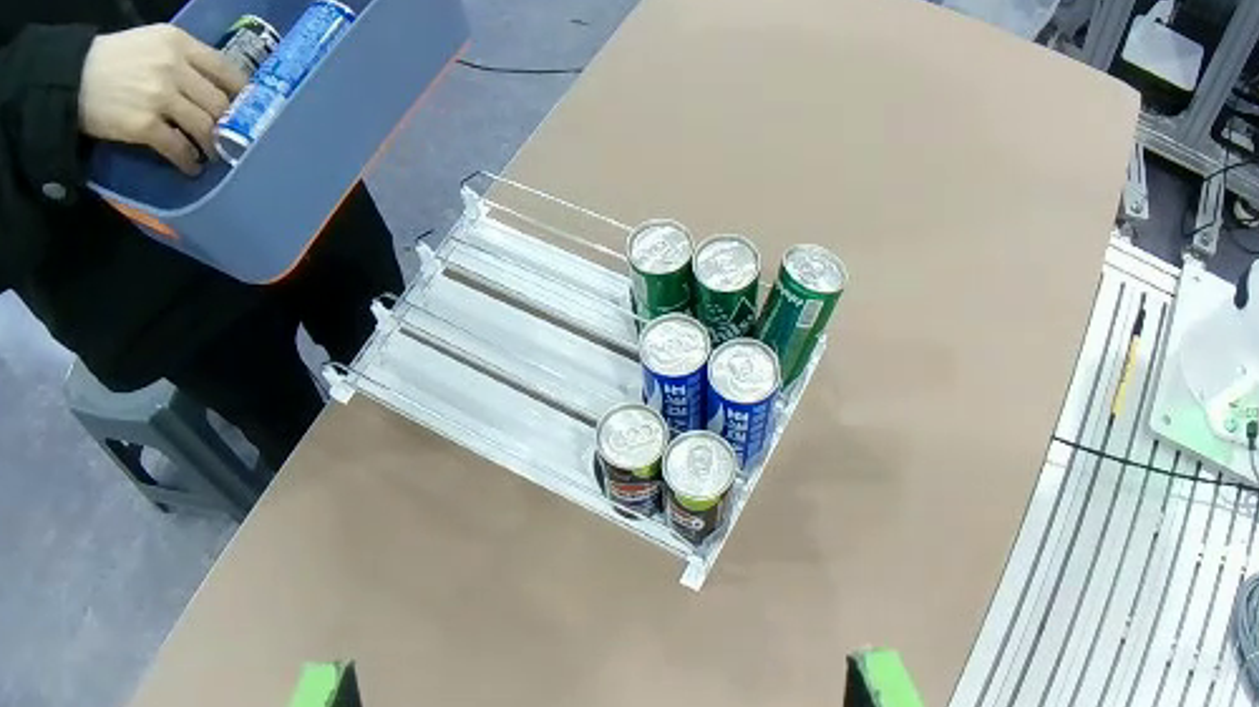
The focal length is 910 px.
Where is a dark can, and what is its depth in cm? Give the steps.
Location: (698, 461)
Edge pixels: (666, 486), (731, 486)
Size in pixels = 731 - 666 = 65 px
Actual size ~ 4.5 cm
Depth = focal length * actual size / size in pixels = 910 * 4.5 / 65 = 63.0 cm
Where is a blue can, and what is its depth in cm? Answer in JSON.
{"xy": [258, 106], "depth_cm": 58.3}
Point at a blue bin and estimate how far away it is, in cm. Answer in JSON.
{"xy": [245, 220], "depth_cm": 55.2}
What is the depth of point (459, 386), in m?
0.803
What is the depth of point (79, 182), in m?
0.552
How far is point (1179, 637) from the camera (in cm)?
76.4
